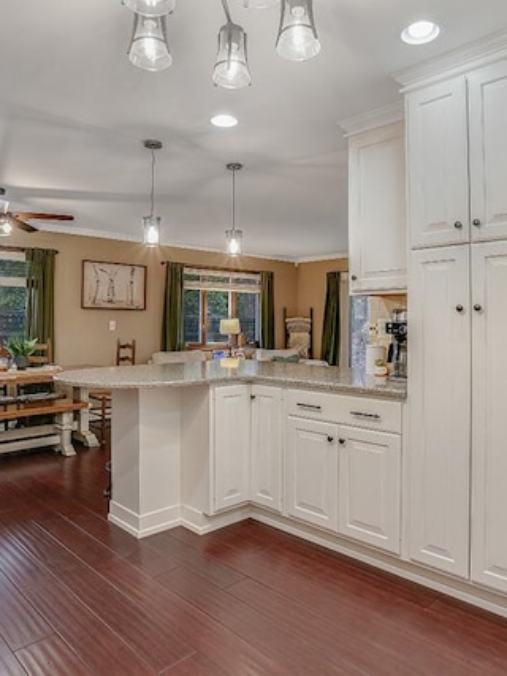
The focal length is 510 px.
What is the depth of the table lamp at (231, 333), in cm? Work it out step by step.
Edges: (231, 317), (231, 355)
Real span: about 36.1 cm
Span in the image = 355 - 317 = 38 px
Distance = focal length * real span / span in the image = 510 * 36.1 / 38 = 484.5 cm
